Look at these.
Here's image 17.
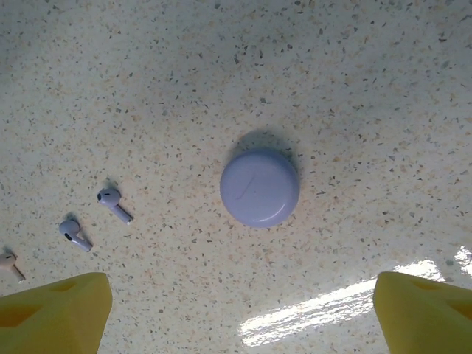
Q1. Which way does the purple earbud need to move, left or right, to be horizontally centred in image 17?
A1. right

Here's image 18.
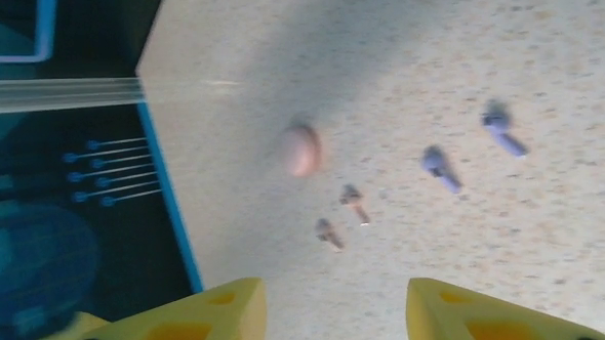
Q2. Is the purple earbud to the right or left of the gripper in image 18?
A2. right

